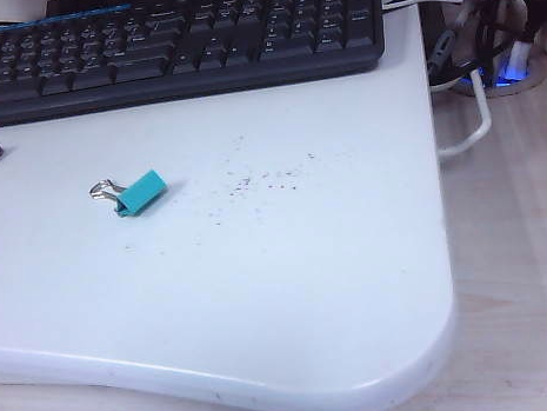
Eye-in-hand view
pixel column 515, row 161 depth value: 0.346 m
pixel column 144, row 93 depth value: 0.379 m
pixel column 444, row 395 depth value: 0.229 m
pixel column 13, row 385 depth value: 0.277 m
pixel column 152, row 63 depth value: 0.386 m
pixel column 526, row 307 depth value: 0.256 m
